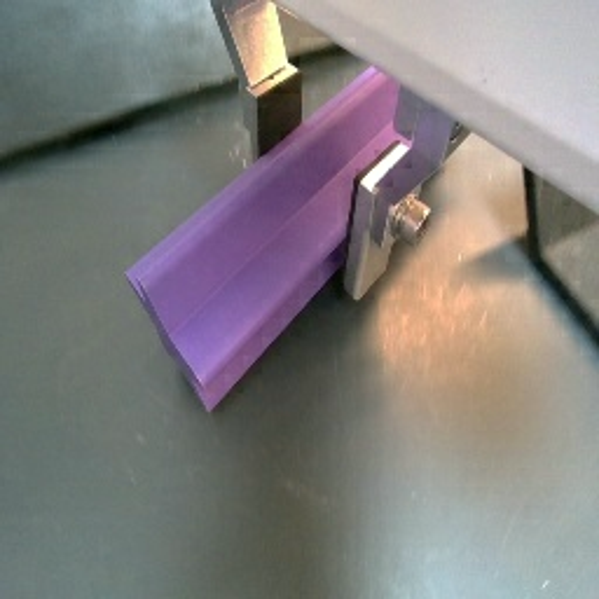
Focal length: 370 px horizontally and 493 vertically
How much further away from here is point (x=113, y=223) than point (x=567, y=239)? Answer in mm.

About 29 millimetres.

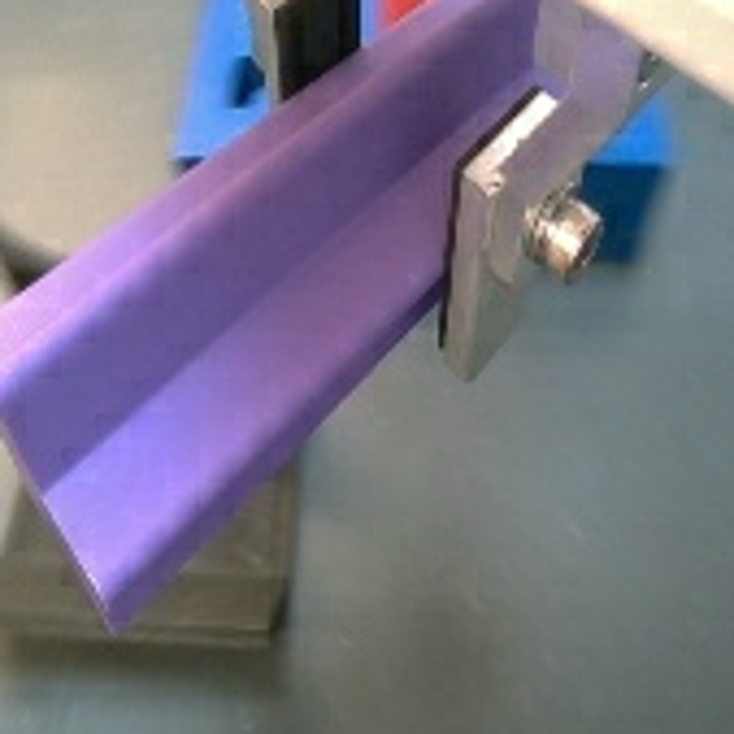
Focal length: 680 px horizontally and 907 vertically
How much further away from here is point (x=458, y=705) than point (x=527, y=184)? Answer in mm.

About 147 millimetres.

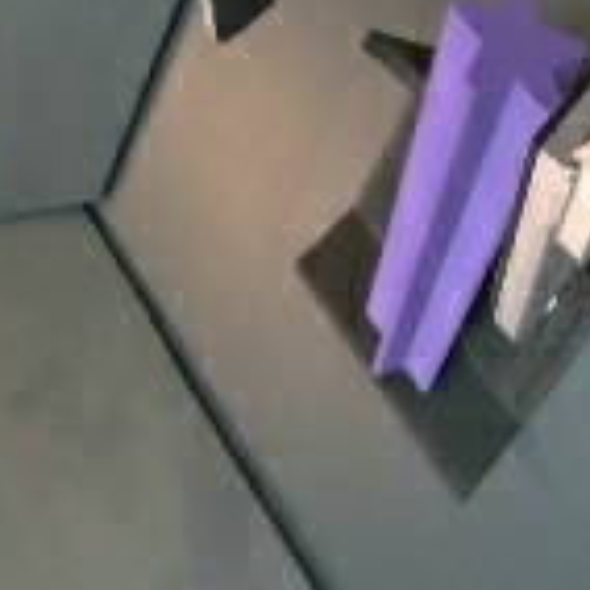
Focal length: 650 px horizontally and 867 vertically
How much further away from here is point (x=155, y=168) than point (x=500, y=64)? Answer in mm.

About 253 millimetres.

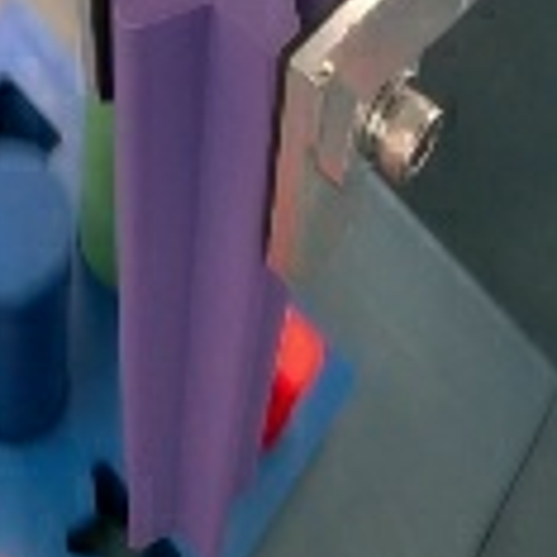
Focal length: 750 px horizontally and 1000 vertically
How much further away from here is point (x=397, y=435) than point (x=387, y=92)? Answer in mm.

About 294 millimetres.

